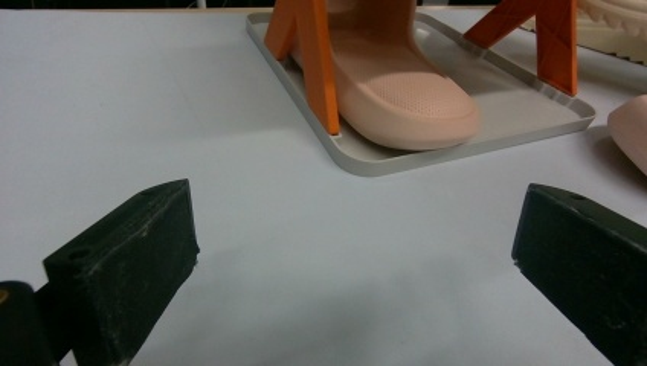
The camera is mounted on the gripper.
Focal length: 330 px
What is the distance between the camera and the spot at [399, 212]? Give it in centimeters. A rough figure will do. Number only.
18
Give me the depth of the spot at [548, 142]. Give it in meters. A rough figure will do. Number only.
0.25
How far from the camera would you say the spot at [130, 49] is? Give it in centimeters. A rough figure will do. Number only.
29
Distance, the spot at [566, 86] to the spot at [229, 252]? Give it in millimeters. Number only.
320
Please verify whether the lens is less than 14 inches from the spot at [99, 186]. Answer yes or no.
Yes
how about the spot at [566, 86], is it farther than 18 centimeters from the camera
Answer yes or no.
Yes
